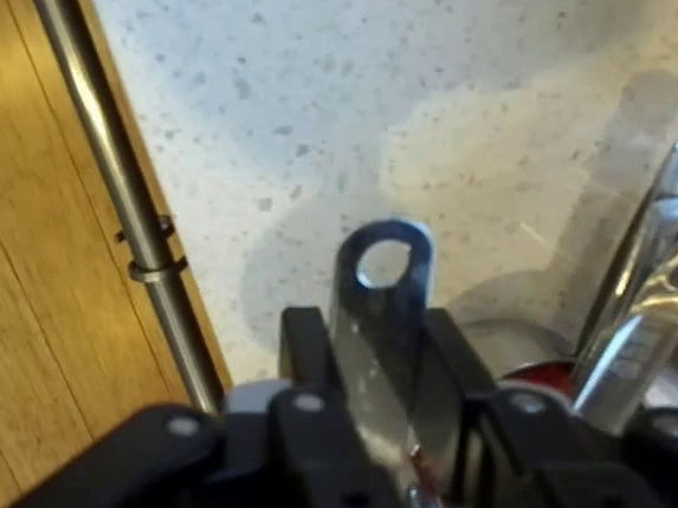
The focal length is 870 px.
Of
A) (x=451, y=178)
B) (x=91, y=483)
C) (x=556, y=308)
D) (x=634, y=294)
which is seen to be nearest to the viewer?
(x=91, y=483)

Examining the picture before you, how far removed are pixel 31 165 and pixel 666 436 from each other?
3.881 feet

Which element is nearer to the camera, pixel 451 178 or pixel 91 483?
pixel 91 483

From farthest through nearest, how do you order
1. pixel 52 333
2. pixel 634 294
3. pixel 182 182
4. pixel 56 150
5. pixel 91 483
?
pixel 52 333 → pixel 56 150 → pixel 182 182 → pixel 634 294 → pixel 91 483

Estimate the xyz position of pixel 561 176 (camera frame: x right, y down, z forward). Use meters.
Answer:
(0.072, -0.025, 0.301)

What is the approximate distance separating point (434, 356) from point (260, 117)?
0.13 m

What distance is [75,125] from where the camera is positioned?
3.924 feet

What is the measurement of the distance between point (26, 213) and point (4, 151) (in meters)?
0.10

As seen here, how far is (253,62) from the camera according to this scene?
0.854 ft

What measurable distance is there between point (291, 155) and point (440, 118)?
4.9 cm

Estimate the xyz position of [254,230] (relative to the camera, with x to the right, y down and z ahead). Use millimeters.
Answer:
(-27, -7, 279)

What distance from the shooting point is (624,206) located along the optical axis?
0.31 meters

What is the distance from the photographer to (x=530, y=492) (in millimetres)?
109

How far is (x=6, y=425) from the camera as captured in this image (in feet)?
4.33

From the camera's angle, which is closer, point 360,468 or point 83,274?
point 360,468

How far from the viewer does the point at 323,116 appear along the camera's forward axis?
27.2cm

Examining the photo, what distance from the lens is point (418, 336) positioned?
166mm

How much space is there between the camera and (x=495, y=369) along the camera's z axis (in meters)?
0.31

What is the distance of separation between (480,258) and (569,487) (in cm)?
20.3

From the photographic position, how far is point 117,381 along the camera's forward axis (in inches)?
53.11

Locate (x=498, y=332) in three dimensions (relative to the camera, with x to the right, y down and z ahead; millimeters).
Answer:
(54, 27, 312)

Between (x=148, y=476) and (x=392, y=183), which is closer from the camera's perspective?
(x=148, y=476)
